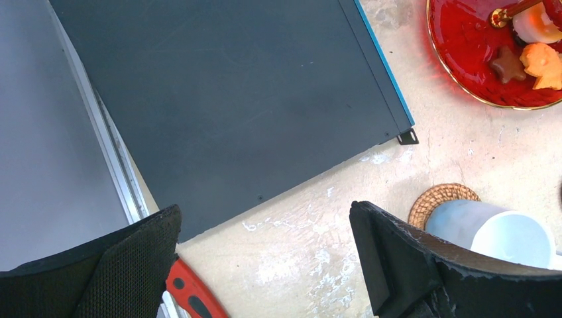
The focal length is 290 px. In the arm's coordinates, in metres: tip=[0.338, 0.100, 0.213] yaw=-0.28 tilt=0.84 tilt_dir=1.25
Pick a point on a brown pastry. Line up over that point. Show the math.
Brown pastry: at (506, 64)
Going straight down, the gripper lands at: (270, 187)
Offset right in the picture ≈ 0.290 m
Offset up in the picture ≈ 0.149 m
Picture right, in the arm's axes = (cos(yaw), sin(yaw)) = (cos(-0.28), sin(-0.28)) = (0.961, -0.276)
Picture up, in the arm's axes = (-sin(yaw), cos(yaw)) = (0.276, 0.961)
Move = offset right × picture right + offset up × picture up = 0.290 × (0.961, -0.276) + 0.149 × (0.276, 0.961) = (0.320, 0.063) m
New position = tip + move = (0.338, 0.100) + (0.320, 0.063) = (0.658, 0.163) m
Length of the move = √(0.320² + 0.063²) = 0.326 m
Lined up to begin with (within 0.02 m)? 0.326 ≥ 0.02, so no
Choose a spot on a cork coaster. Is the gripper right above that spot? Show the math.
Cork coaster: at (445, 192)
Going straight down, the gripper lands at: (270, 187)
Offset right in the picture ≈ 0.223 m
Offset up in the picture ≈ -0.011 m
Picture right, in the arm's axes = (cos(yaw), sin(yaw)) = (cos(-0.28), sin(-0.28)) = (0.961, -0.276)
Picture up, in the arm's axes = (-sin(yaw), cos(yaw)) = (0.276, 0.961)
Move = offset right × picture right + offset up × picture up = 0.223 × (0.961, -0.276) + (-0.011) × (0.276, 0.961) = (0.211, -0.072) m
New position = tip + move = (0.338, 0.100) + (0.211, -0.072) = (0.549, 0.028) m
Length of the move = √(0.211² + (-0.072)²) = 0.223 m
Lined up (within 0.02 m)? 0.223 ≥ 0.02, so no
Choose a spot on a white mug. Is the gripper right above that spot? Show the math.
White mug: at (496, 231)
Going straight down, the gripper lands at: (270, 187)
Offset right in the picture ≈ 0.255 m
Offset up in the picture ≈ -0.051 m
Picture right, in the arm's axes = (cos(yaw), sin(yaw)) = (cos(-0.28), sin(-0.28)) = (0.961, -0.276)
Picture up, in the arm's axes = (-sin(yaw), cos(yaw)) = (0.276, 0.961)
Move = offset right × picture right + offset up × picture up = 0.255 × (0.961, -0.276) + (-0.051) × (0.276, 0.961) = (0.231, -0.119) m
New position = tip + move = (0.338, 0.100) + (0.231, -0.119) = (0.569, -0.019) m
Length of the move = √(0.231² + (-0.119)²) = 0.260 m
Lined up (within 0.02 m)? 0.260 ≥ 0.02, so no
